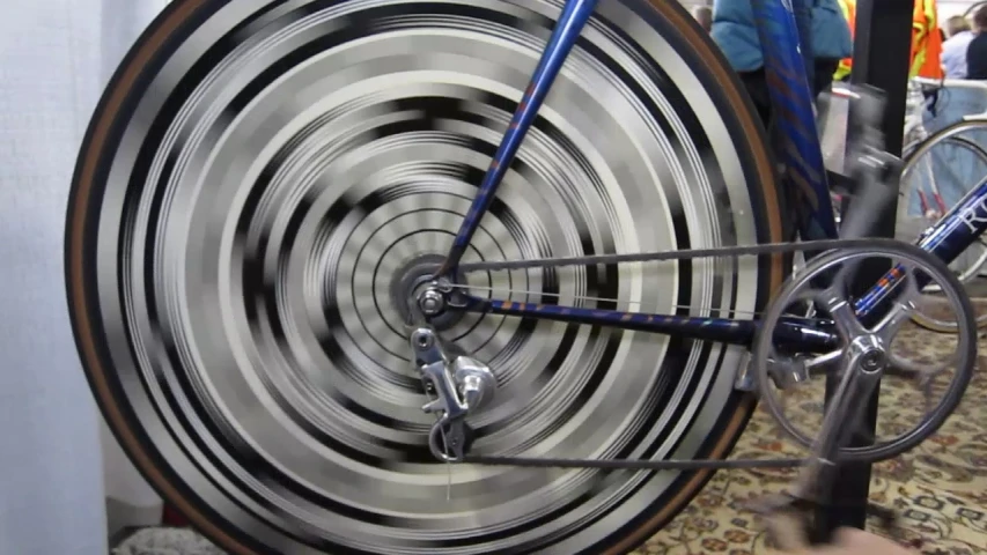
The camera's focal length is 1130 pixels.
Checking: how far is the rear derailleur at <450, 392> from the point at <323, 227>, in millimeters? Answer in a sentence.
It's about 202 mm.
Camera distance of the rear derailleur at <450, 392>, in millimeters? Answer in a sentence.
It's about 1052 mm away.
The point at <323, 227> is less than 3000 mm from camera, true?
yep
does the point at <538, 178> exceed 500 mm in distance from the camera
yep
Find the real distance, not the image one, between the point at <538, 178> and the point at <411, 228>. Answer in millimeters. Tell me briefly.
About 133 mm.
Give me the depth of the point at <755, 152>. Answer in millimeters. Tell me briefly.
Maybe 1071 mm.
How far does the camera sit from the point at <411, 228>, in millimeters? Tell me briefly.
Roughly 1098 mm.
